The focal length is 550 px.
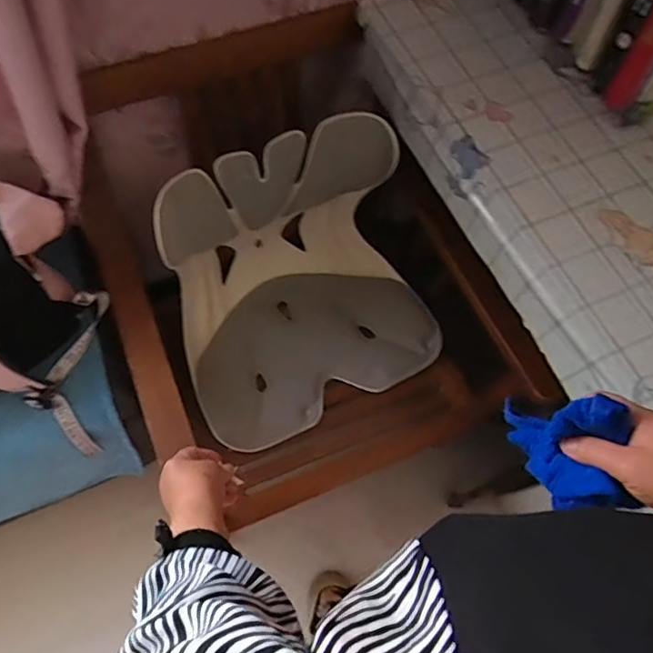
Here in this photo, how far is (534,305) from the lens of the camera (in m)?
0.744

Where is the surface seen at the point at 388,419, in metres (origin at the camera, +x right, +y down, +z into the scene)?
(0.113, 0.174, 1.051)

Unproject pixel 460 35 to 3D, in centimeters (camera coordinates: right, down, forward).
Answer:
(20.0, -44.1, 85.8)

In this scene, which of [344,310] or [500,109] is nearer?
[500,109]

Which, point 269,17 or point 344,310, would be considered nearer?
point 269,17

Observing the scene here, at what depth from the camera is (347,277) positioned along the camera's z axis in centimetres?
115.5

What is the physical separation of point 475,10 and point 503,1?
6.1 cm

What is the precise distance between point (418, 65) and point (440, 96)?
0.056 m

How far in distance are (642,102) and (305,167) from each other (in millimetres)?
496

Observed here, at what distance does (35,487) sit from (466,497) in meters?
0.939

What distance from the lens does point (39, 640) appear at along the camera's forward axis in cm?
137.6

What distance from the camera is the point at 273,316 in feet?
3.612

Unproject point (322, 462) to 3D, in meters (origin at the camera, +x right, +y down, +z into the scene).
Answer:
(-0.010, 0.245, 1.001)

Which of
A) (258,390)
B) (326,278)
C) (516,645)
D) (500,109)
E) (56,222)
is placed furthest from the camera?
(326,278)

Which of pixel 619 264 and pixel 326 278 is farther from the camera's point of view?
pixel 326 278

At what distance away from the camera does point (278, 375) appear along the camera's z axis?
104.8cm

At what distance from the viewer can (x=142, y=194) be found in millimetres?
990

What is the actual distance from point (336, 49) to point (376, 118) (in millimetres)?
160

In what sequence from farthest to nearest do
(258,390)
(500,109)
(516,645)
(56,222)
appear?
(258,390) → (500,109) → (56,222) → (516,645)

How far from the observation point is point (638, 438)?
0.424 m

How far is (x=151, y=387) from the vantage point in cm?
81.8

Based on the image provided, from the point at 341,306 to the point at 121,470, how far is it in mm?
542

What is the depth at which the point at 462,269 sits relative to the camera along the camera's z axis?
0.923m
